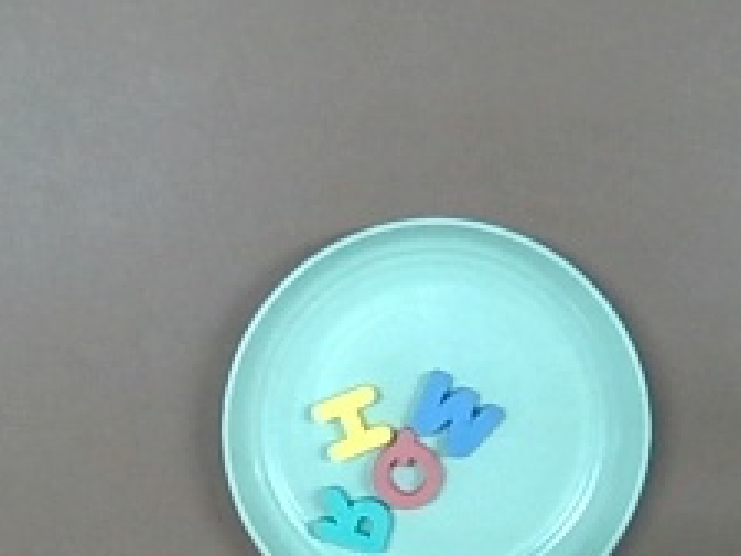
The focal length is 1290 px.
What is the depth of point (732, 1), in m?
0.603
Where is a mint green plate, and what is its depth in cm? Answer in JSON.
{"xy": [405, 299], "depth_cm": 61.6}
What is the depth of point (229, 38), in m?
0.615
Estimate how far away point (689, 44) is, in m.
0.606
